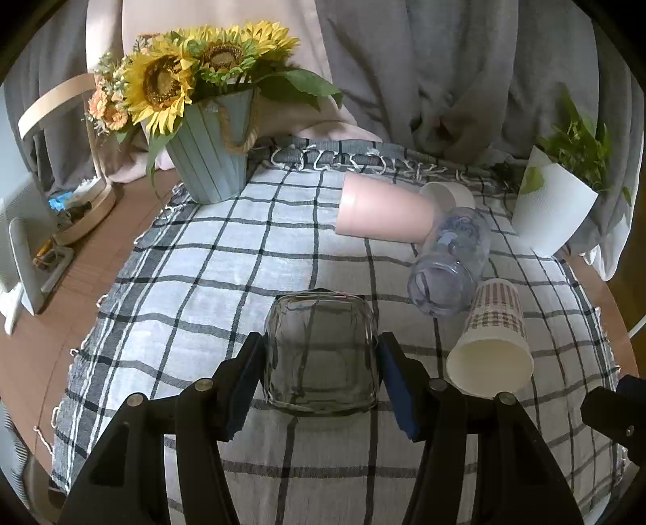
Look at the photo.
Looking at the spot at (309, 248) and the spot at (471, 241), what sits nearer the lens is the spot at (471, 241).
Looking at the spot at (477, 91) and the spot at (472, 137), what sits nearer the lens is the spot at (477, 91).
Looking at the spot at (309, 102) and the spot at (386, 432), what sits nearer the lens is the spot at (386, 432).
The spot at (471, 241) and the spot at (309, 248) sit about 171 mm from each other.
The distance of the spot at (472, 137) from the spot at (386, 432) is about 451 mm.
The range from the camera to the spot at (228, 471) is 126 mm.
